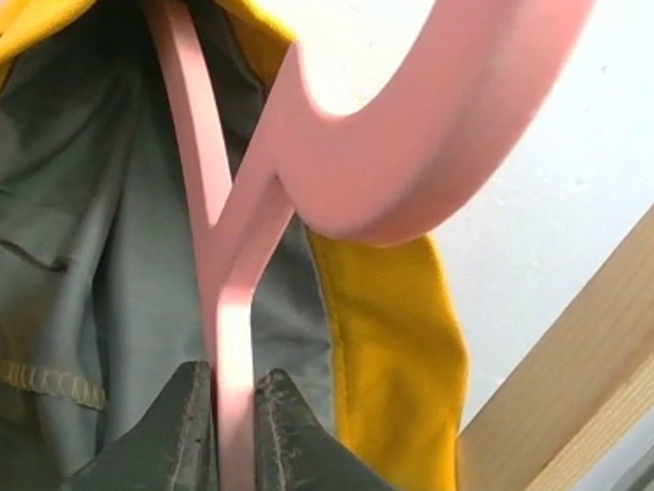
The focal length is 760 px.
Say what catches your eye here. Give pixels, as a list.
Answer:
- pink hanger (458, 86)

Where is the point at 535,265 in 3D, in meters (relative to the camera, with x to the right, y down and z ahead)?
(0.124, 0.013, 0.473)

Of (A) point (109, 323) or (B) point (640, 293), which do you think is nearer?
(B) point (640, 293)

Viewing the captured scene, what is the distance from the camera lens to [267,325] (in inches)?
9.46

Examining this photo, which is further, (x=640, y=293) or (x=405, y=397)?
(x=405, y=397)

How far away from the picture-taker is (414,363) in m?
0.227

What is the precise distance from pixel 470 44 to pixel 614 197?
416 millimetres

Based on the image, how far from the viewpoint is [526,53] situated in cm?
7.4

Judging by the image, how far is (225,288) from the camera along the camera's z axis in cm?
13.0

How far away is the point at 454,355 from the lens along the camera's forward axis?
21.9 centimetres

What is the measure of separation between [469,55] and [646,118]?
398 millimetres

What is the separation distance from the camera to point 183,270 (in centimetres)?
23.6

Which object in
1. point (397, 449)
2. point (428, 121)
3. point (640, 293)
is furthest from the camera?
point (397, 449)

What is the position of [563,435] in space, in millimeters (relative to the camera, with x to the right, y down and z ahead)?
(44, 36, 144)

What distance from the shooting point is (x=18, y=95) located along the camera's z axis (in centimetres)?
21.5

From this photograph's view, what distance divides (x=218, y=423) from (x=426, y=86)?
2.59 inches

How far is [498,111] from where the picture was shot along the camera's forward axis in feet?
0.255

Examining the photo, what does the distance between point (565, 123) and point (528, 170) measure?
3.1cm
